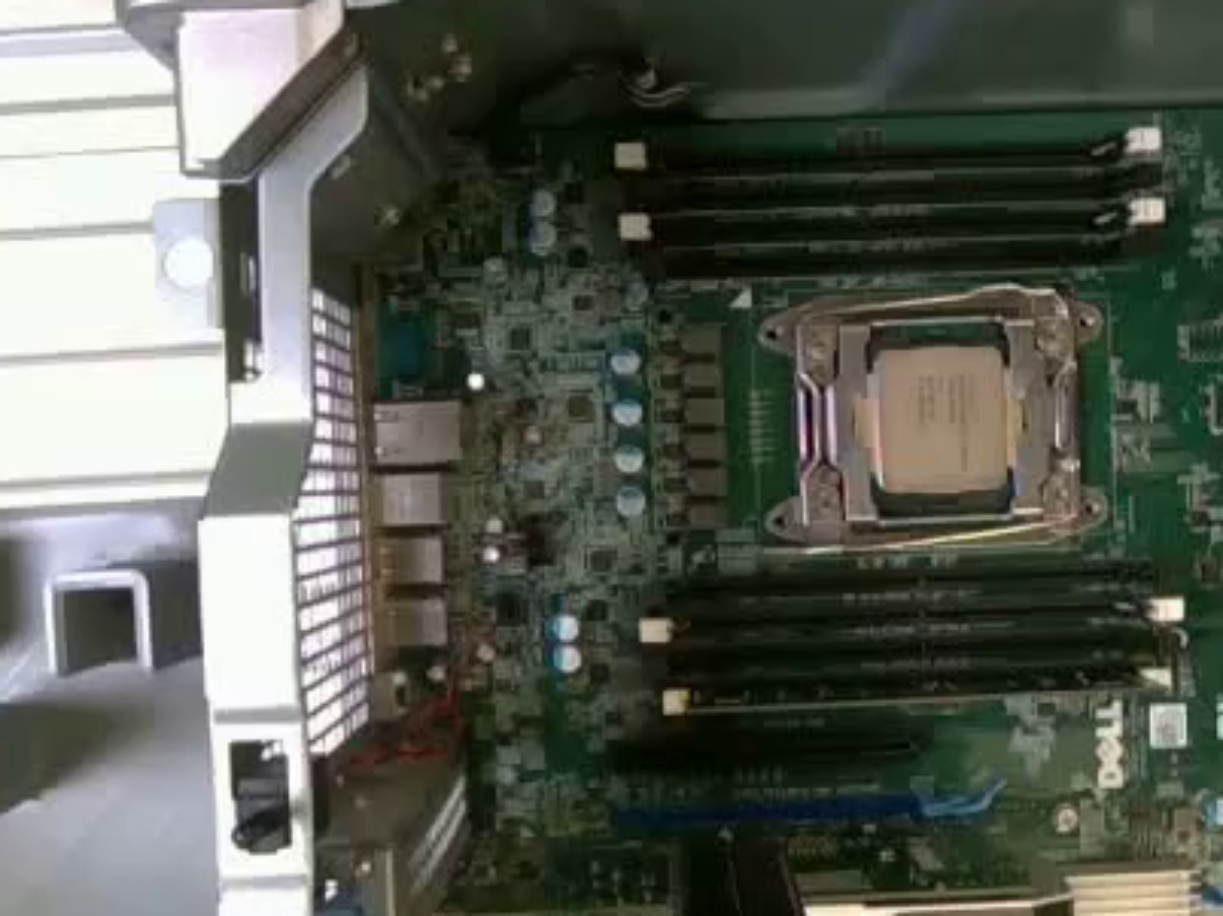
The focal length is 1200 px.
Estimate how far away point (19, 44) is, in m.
0.379
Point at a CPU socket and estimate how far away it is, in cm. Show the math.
Pixel: (935, 397)
Endpoints: (797, 420), (1077, 413)
Span in pixels = sqrt((1077 - 797)^2 + (420 - 413)^2) = 280 px
Actual span ≈ 8.3 cm
Depth = focal length * actual span / span in pixels = 1200 * 8.3 / 280 = 35.6 cm
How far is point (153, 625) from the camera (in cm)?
33.8
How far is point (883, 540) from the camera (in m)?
0.355
